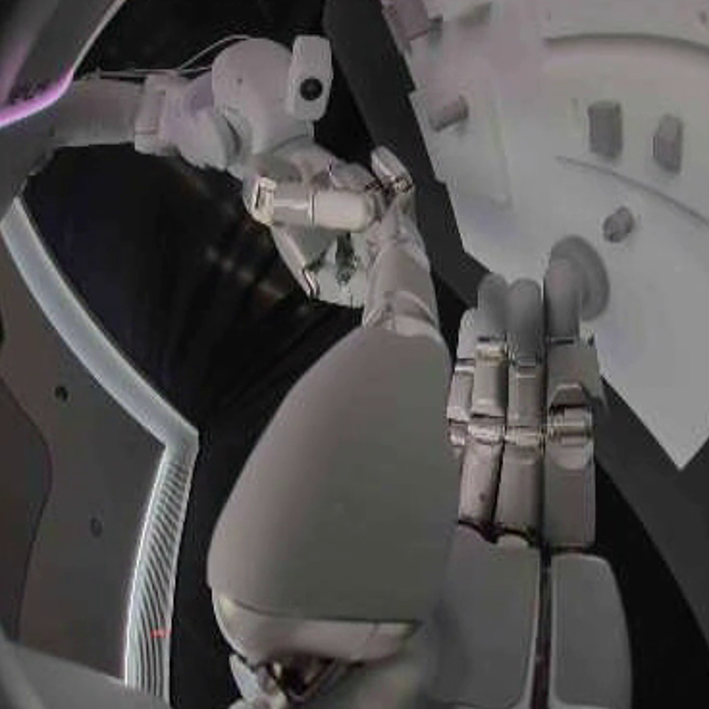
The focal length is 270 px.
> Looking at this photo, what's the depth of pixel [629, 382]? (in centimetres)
13.7
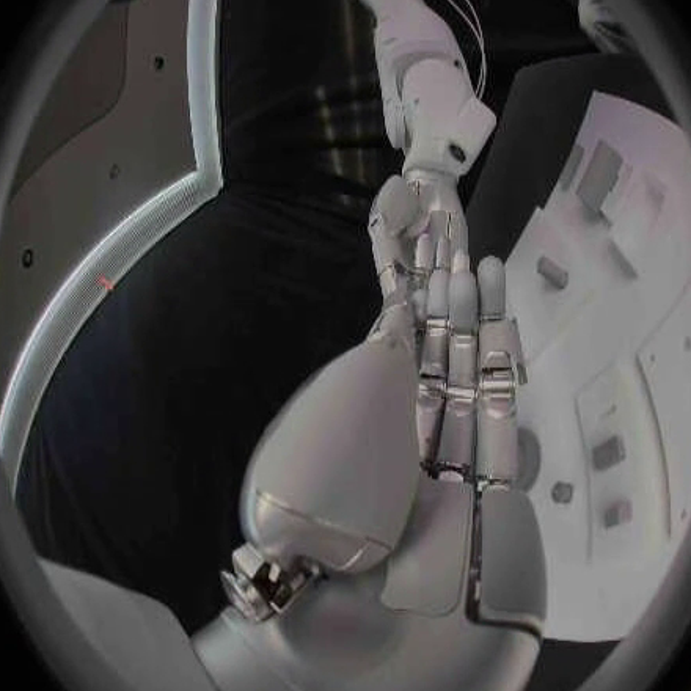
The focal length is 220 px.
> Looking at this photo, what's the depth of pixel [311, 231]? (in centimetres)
133.4
